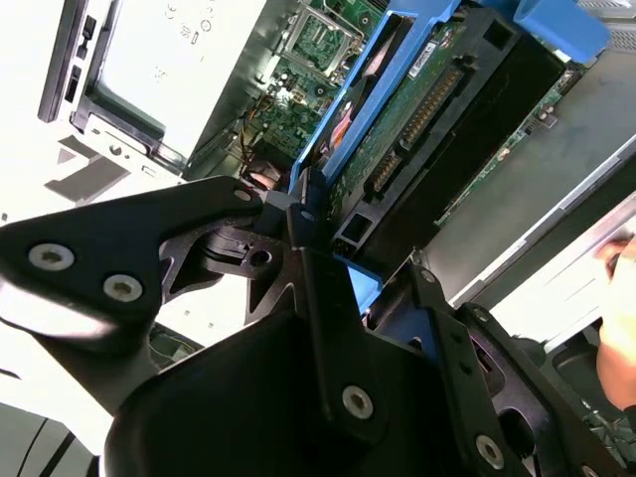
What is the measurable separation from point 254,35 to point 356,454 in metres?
0.260

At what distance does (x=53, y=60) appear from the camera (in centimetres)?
24.9

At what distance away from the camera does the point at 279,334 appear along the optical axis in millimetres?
80

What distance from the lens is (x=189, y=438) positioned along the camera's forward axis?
0.056 metres

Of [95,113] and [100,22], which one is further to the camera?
[95,113]

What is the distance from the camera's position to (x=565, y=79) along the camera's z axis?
0.360 meters

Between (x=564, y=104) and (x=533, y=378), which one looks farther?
(x=564, y=104)

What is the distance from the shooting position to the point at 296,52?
0.367 meters

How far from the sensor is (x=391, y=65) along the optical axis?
131 millimetres

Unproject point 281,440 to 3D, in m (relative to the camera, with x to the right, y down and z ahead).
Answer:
(-0.006, 0.032, 0.062)

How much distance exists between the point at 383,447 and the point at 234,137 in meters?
0.380

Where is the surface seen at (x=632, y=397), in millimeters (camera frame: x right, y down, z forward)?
(487, 249, 600)

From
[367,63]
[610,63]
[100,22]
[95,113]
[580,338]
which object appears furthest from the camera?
[580,338]

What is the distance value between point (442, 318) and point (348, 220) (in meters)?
0.039

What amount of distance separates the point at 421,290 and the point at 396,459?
0.058 meters

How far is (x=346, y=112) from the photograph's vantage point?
17.1 centimetres

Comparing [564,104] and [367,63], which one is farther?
[564,104]

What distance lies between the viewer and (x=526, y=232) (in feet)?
0.922

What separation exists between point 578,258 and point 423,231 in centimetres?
45.7

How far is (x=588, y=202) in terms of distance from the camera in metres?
0.259

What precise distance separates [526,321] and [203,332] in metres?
0.467

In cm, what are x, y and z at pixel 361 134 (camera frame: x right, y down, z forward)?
(1.6, -3.6, 13.7)

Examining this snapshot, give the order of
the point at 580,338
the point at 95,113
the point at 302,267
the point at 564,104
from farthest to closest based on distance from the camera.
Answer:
1. the point at 580,338
2. the point at 564,104
3. the point at 95,113
4. the point at 302,267
